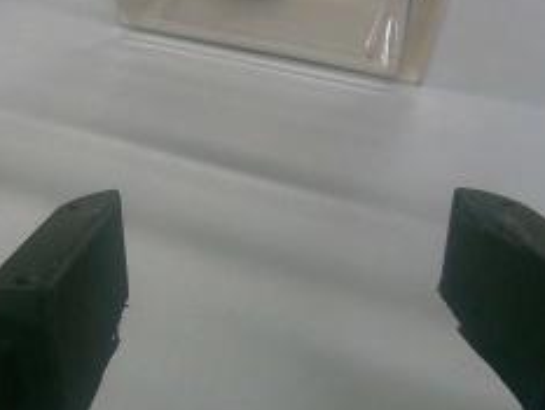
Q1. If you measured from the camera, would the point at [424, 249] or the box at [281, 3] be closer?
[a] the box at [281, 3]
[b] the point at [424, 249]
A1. b

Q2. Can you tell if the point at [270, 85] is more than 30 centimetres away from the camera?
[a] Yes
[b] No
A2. b

